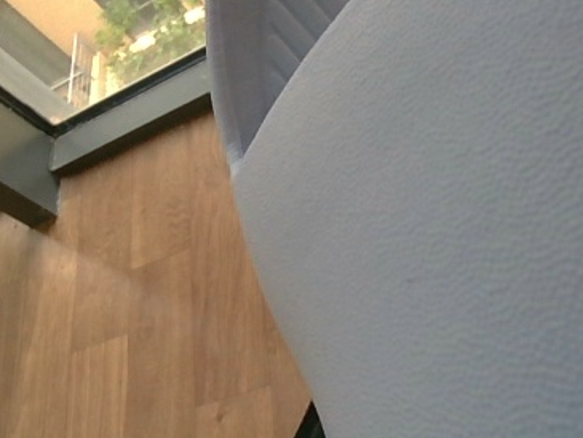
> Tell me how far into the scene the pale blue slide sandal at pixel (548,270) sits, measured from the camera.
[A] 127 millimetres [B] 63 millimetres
B
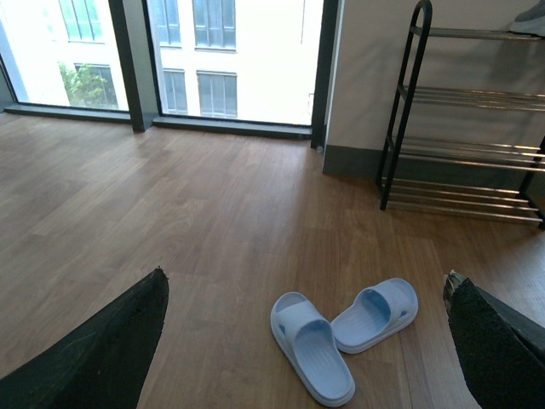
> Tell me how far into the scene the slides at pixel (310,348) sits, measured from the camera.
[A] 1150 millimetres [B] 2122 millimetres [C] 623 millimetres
C
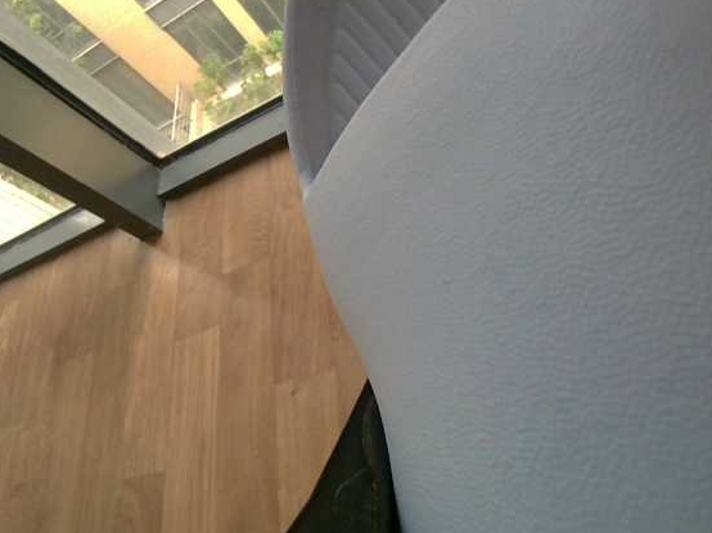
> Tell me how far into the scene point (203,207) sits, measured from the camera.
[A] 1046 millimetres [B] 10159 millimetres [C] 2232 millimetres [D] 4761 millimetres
A
